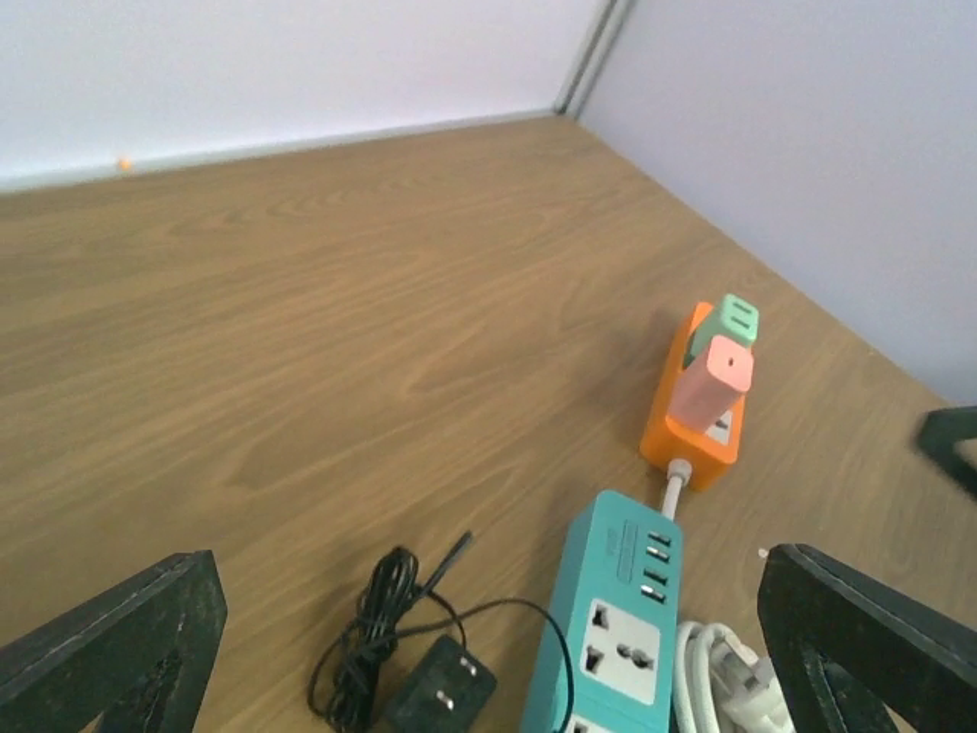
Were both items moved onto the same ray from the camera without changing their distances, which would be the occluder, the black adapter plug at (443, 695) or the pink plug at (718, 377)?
The black adapter plug.
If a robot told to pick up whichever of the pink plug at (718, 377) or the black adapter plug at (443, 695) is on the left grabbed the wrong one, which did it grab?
The pink plug.
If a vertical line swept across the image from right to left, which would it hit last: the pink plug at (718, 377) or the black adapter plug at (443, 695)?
The black adapter plug.
